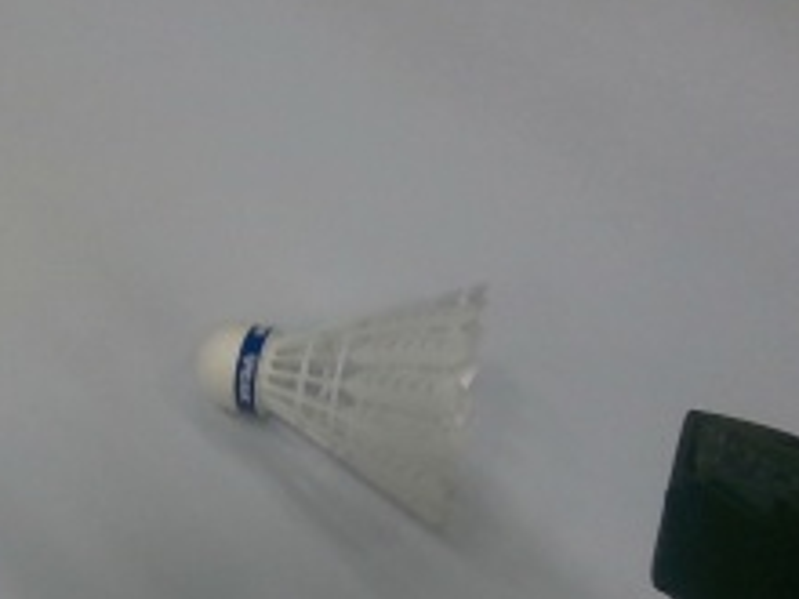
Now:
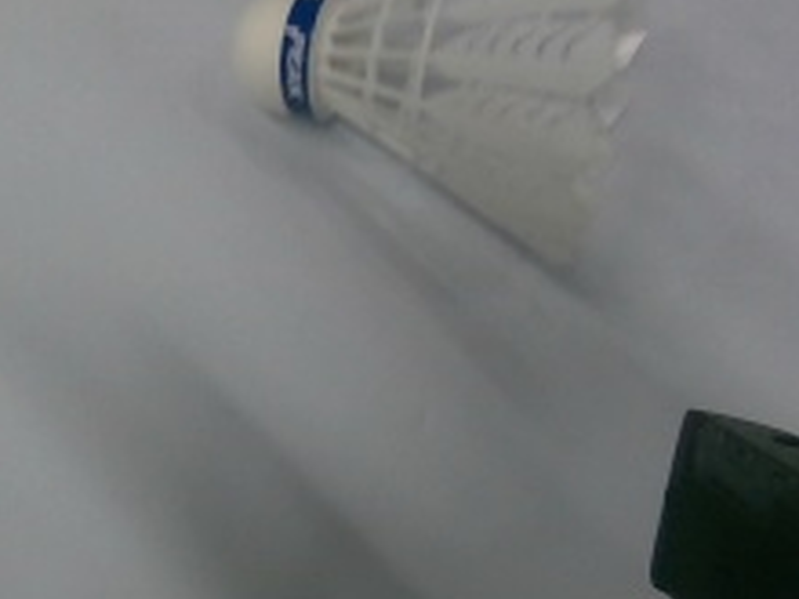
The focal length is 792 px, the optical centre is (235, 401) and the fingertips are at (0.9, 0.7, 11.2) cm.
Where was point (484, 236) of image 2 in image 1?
[379, 501]
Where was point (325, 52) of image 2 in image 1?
[266, 372]
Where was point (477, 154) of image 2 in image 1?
[375, 447]
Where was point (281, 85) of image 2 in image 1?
[234, 392]
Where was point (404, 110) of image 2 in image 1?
[323, 415]
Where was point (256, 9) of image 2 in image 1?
[216, 340]
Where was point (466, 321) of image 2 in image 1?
[369, 564]
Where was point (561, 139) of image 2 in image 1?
[431, 443]
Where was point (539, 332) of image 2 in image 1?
[423, 573]
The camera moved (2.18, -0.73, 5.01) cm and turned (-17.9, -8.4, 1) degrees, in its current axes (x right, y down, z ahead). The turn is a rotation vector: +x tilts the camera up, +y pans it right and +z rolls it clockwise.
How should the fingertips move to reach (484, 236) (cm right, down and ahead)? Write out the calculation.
Same point in image 1: (379, 501)
Lens distortion: small
With the camera's turn undone = (379, 501) rotated by (17.9, 8.4, -1) degrees = (506, 246)
Disparity in x = 506 - 484 = 22 px
Pixels from centre = 506 - 235 = 271 px
Depth = (focal length × move right - pixels from centre × move ahead) / disparity = (792 × 2.18 - 271 × 5.01) / 22 = (1726.56 - 1357.71) / 22 = 368.85 / 22 = 16.8 cm
Right of the camera = (x - centre x) × depth / focal length = (484 - 235) × 16.8 / 792 = 5.3 cm
Down from the camera = (y - centre y) × depth / focal length = (236 - 401) × 16.8 / 792 = -3.5 cm
From the fingertips = (right, down, depth) - fingertips = (5.3, -3.5, 16.8) - (0.9, 0.7, 11.2) = (4.4, -4.2, 5.6) cm
Between the fingers? no
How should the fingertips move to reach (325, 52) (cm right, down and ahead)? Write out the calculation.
Same point in image 1: (266, 372)
Lens distortion: small
With the camera's turn undone = (266, 372) rotated by (17.9, 8.4, -1) degrees = (388, 108)
Disparity in x = 388 - 325 = 63 px
Pixels from centre = 388 - 235 = 153 px
Depth = (focal length × move right - pixels from centre × move ahead) / disparity = (792 × 2.18 - 153 × 5.01) / 63 = (1726.56 - 766.53) / 63 = 960.03 / 63 = 15.2 cm
Right of the camera = (x - centre x) × depth / focal length = (325 - 235) × 15.2 / 792 = 1.7 cm
Down from the camera = (y - centre y) × depth / focal length = (52 - 401) × 15.2 / 792 = -6.7 cm
From the fingertips = (right, down, depth) - fingertips = (1.7, -6.7, 15.2) - (0.9, 0.7, 11.2) = (0.8, -7.4, 4.0) cm
Between the fingers? no
